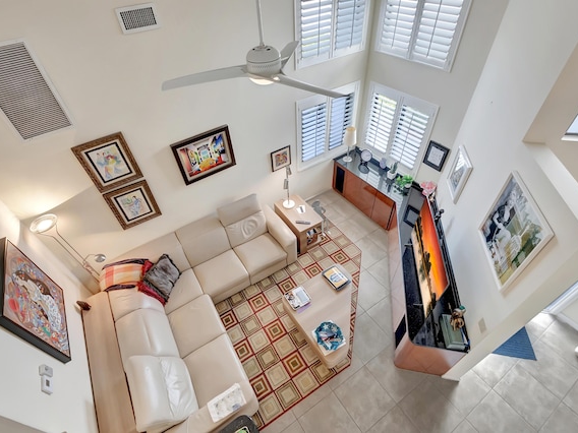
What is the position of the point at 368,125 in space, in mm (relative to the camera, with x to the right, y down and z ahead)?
(1371, -1570, 5066)

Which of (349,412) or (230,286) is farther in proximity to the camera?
(230,286)

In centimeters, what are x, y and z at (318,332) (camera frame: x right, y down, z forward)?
(33, 134, 335)

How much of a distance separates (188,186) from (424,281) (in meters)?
3.13

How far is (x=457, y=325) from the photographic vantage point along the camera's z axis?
288 cm

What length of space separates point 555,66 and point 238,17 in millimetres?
2793

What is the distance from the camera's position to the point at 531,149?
2292 millimetres

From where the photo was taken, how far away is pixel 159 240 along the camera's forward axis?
398 centimetres

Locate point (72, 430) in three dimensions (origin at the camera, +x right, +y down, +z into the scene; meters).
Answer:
(-1.66, 1.65, 2.19)

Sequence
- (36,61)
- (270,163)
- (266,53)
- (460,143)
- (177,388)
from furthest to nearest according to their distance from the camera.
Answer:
(270,163)
(460,143)
(177,388)
(36,61)
(266,53)

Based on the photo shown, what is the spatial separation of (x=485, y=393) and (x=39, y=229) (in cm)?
505

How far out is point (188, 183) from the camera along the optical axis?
3.78m

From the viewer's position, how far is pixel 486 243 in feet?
9.22

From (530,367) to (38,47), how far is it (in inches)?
232

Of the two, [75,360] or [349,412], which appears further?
[349,412]

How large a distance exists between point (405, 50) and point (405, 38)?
14 centimetres

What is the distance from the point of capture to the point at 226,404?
108 inches

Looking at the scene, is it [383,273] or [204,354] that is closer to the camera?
[204,354]

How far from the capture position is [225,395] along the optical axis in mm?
2799

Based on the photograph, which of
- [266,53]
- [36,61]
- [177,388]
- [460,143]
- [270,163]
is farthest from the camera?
[270,163]

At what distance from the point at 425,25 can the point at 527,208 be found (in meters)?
2.64

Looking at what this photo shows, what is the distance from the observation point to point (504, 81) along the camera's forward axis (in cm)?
277

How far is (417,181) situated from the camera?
4798 millimetres
